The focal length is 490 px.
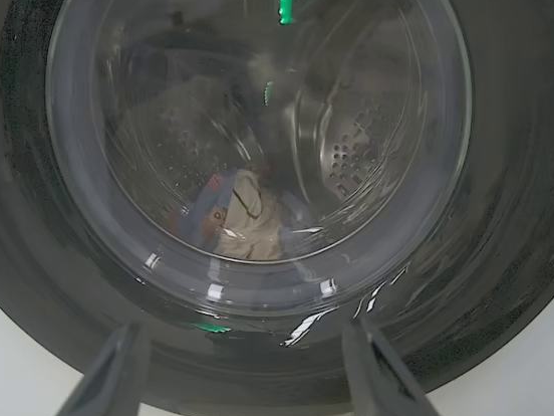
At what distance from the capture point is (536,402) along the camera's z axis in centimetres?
45.0

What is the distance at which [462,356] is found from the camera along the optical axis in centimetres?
37.2

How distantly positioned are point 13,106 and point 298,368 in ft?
0.922

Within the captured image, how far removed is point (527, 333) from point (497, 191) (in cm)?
16.2

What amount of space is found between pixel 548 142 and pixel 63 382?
434 mm

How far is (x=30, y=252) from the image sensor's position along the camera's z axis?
34.8cm

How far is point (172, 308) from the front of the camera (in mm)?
389

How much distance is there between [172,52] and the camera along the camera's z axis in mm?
342

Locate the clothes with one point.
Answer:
(247, 219)

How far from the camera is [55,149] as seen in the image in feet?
1.134

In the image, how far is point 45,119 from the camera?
335 millimetres

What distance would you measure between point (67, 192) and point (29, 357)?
0.172 meters

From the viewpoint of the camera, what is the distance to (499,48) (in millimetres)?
294

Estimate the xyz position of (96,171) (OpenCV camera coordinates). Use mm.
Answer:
(-137, -27, 368)

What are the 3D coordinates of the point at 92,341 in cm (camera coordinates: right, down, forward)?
(-14.5, 10.5, 37.2)
